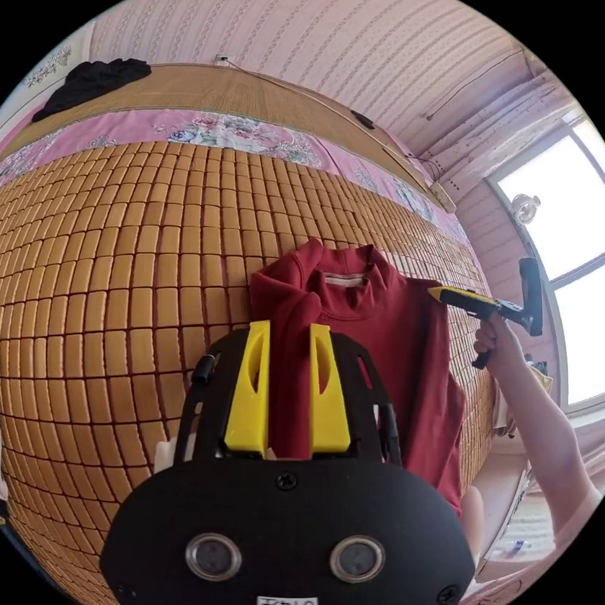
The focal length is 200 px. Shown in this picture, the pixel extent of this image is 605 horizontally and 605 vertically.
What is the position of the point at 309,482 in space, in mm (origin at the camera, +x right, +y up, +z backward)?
(2, -48, -41)

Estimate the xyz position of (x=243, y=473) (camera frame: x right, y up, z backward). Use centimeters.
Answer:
(-1.6, -4.7, -4.2)

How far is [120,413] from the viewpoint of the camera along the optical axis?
12.8cm

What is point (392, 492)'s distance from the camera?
0.122 feet

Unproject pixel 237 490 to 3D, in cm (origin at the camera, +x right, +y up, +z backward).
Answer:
(-1.7, -4.9, -3.7)

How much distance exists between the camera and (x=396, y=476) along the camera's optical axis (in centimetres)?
4.2

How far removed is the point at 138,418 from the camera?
0.442 ft

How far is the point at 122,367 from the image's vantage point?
145 millimetres

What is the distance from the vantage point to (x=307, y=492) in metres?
0.038

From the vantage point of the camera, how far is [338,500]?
36 mm

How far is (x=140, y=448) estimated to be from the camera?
0.123 m

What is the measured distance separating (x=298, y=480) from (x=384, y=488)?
25 mm

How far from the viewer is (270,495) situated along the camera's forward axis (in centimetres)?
3.7
